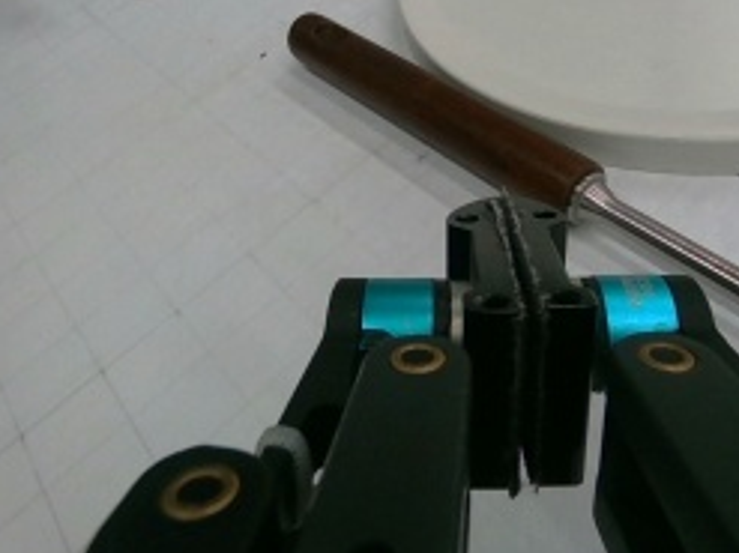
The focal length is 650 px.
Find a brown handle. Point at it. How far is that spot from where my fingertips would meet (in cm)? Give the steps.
Where the fingertips would meet: at (484, 267), depth ≈ 11.2 cm
Brown handle: at (510, 156), depth ≈ 16.4 cm
Ahead = object depth - fingertip depth = 16.4 - 11.2 = 5.2 cm
Right of the fingertips ≈ 1.1 cm
Down from the fingertips ≈ -2.5 cm
Straight-line distance = sqrt(ahead^2 + right^2 + down^2) = sqrt(5.2^2 + 1.1^2 + (-2.5)^2) = 5.9 cm
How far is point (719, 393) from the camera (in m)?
0.064
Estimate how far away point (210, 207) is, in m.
0.198
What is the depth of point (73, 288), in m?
0.191
